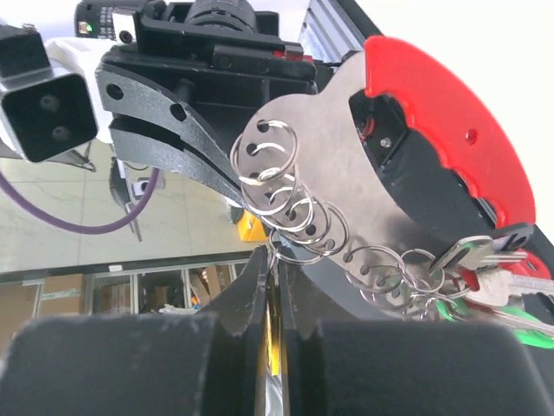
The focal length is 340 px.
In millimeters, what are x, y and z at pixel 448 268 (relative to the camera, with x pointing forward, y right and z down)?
(145, 74, 24)

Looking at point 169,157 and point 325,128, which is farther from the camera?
point 169,157

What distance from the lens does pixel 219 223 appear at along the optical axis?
288.2 cm

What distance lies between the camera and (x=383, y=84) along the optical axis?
0.142 metres

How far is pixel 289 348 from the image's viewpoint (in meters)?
0.045

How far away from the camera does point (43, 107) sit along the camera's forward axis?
16.6 cm

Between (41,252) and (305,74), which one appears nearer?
(305,74)

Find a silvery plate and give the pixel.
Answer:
(346, 165)

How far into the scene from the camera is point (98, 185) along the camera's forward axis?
261.0 centimetres

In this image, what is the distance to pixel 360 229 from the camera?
0.465ft

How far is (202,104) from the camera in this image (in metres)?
0.164

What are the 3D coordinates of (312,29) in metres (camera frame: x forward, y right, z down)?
(0.664, 0.069, -0.362)

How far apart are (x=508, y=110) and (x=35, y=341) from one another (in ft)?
1.273

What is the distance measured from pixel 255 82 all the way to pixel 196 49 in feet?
0.112

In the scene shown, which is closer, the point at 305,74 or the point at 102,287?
the point at 305,74

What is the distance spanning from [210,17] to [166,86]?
0.064 metres

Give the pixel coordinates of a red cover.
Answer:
(442,113)

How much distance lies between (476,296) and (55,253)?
2875mm

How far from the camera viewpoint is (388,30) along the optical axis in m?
0.465
